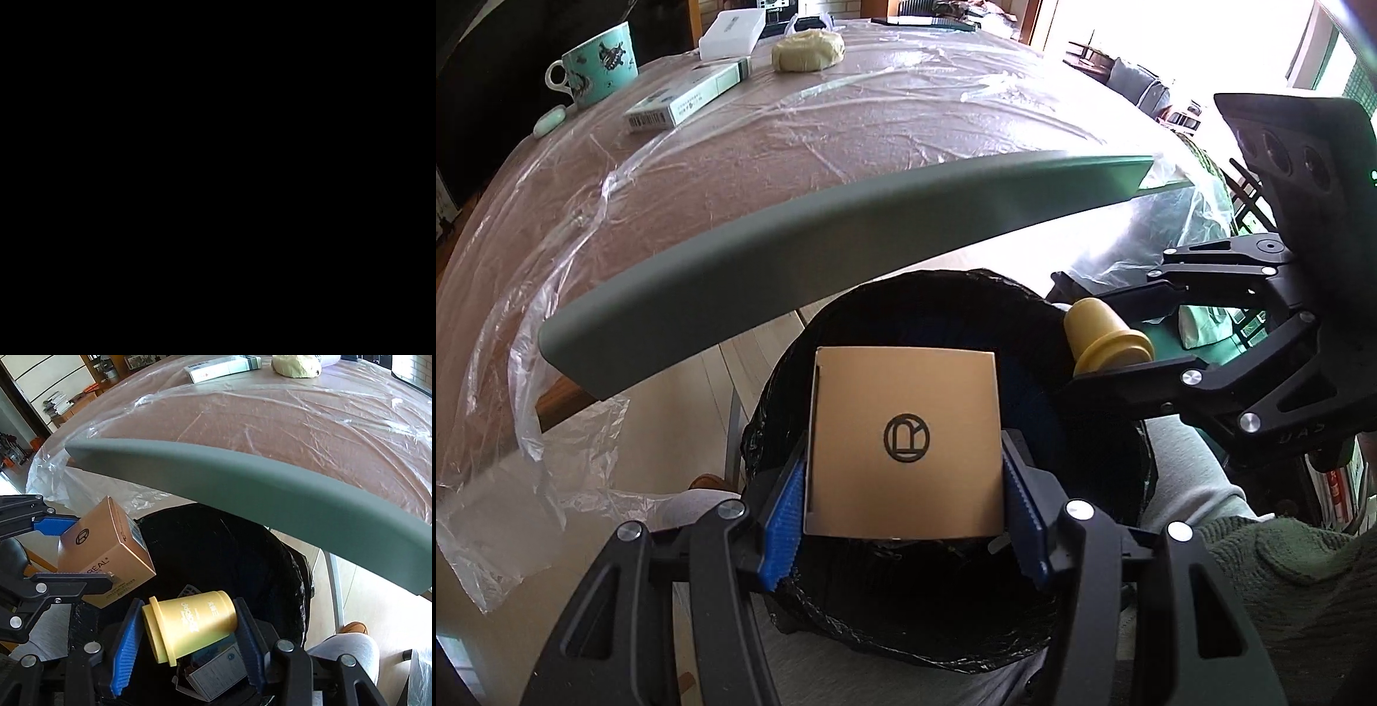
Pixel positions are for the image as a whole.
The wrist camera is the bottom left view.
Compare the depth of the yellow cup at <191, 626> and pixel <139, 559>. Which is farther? Pixel <139, 559>.
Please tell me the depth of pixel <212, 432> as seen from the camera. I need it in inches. 5.8 inches.
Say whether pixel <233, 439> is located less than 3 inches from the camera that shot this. No.
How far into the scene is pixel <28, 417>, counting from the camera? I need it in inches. 87.9 inches.
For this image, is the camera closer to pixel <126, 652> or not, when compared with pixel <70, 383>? Yes.
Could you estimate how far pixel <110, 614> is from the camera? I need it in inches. 9.6 inches.
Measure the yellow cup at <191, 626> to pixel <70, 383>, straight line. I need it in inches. 117.9 inches.
